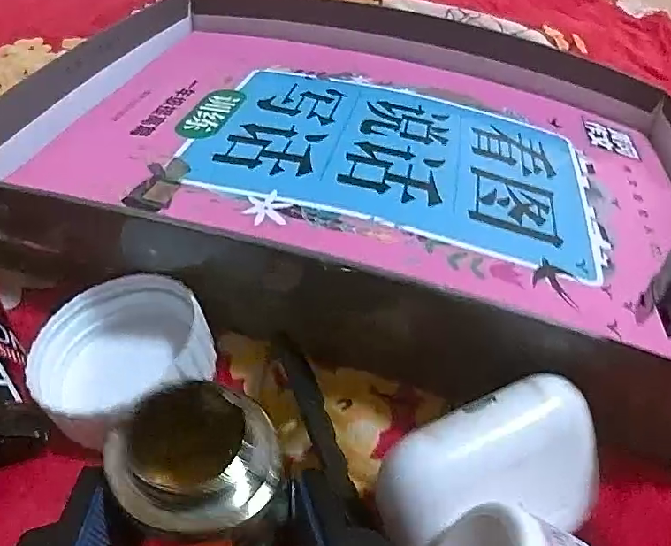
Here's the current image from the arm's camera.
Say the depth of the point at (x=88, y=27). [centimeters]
31.6 cm.
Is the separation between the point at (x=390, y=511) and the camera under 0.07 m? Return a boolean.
False
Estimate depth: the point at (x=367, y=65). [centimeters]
29.2 cm.
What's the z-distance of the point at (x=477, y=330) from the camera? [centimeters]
12.7 cm.
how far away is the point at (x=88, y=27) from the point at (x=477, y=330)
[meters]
0.325 m.
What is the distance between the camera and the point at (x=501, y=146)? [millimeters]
238 mm.
